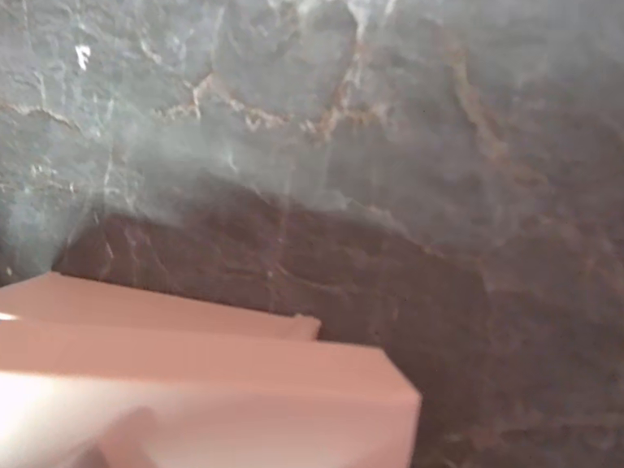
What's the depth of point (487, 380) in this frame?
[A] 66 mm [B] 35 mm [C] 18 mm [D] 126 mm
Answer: [D] 126 mm
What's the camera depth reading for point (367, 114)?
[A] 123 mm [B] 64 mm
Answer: [A] 123 mm
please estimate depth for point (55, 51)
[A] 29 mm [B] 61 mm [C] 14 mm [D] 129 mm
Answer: [D] 129 mm
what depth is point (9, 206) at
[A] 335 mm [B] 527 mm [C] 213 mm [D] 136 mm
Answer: [D] 136 mm
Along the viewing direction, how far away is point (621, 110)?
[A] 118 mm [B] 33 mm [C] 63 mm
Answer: [A] 118 mm
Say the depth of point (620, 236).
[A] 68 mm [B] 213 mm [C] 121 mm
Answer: [C] 121 mm
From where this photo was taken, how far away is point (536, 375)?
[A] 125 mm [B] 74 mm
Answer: [A] 125 mm
